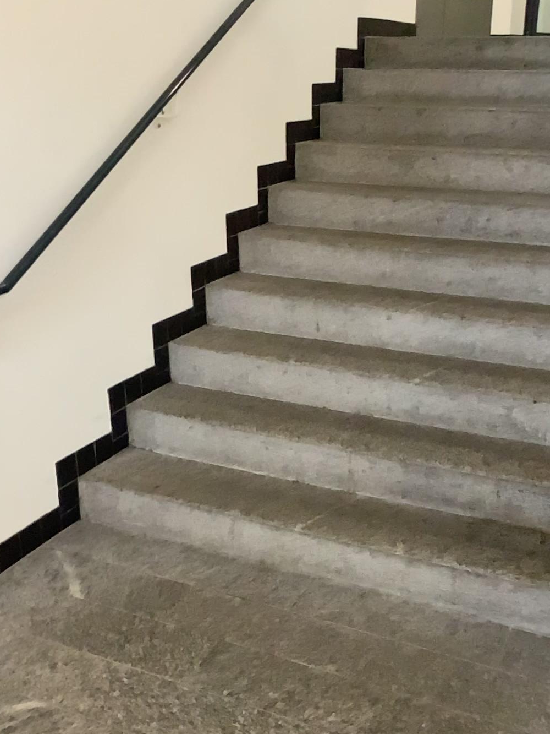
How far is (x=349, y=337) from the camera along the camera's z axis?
10.9 feet

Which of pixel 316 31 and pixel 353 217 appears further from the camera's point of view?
pixel 316 31

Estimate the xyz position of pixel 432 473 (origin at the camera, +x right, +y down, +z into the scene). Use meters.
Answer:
(0.51, 0.34, 2.80)

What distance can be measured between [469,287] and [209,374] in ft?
3.46

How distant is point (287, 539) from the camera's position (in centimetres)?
271

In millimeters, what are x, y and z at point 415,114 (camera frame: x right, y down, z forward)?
(700, -1250, 4424)

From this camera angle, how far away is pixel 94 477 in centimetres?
306

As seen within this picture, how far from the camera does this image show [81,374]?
302cm

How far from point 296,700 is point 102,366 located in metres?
1.44

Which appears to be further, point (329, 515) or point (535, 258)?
point (535, 258)

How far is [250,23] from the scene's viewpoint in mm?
3765

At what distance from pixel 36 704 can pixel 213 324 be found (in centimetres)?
178

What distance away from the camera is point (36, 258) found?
8.86 ft

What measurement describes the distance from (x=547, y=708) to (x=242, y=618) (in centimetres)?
87

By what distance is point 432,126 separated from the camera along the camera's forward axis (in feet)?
14.2

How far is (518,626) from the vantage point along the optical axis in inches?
94.6

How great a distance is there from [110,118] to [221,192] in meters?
0.86

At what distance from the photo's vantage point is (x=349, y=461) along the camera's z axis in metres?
2.90

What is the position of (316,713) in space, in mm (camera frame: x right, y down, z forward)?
(102, 845, 2110)

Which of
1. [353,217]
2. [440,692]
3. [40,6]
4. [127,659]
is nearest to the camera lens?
[440,692]

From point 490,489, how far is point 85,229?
60.5 inches

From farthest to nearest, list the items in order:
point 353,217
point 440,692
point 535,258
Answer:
point 353,217 > point 535,258 > point 440,692
